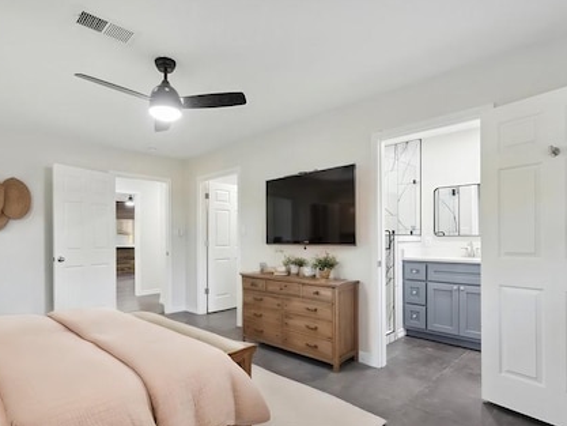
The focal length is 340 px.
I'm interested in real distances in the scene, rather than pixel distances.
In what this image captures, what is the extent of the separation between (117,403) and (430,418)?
2006mm

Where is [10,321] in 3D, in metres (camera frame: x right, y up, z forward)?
(-1.95, -0.78, 2.22)

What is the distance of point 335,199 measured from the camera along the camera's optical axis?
3.48 m

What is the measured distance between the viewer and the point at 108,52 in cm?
241

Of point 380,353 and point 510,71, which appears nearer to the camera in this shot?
point 510,71

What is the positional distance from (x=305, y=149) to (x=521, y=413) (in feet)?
9.71

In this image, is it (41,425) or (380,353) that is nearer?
(41,425)

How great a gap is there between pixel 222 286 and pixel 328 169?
2909 millimetres

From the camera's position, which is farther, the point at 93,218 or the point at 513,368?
the point at 93,218

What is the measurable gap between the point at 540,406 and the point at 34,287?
16.4 ft

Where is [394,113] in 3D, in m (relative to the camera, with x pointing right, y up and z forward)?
(0.98, 0.87, 3.17)

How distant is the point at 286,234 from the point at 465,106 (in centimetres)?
207

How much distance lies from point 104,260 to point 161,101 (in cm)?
288

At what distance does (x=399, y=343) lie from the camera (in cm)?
382

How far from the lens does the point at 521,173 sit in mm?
2395

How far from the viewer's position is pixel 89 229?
4.23 meters

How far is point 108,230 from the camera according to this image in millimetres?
4436

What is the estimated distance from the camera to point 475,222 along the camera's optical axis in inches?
168

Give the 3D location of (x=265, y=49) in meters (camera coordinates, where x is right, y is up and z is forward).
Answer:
(-0.14, 1.12, 2.45)

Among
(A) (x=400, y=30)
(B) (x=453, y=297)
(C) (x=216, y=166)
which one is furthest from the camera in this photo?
(C) (x=216, y=166)

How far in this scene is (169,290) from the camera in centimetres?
520

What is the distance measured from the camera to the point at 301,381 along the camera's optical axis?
9.06 feet

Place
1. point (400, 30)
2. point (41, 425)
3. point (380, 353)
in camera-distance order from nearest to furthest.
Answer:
point (41, 425) < point (400, 30) < point (380, 353)
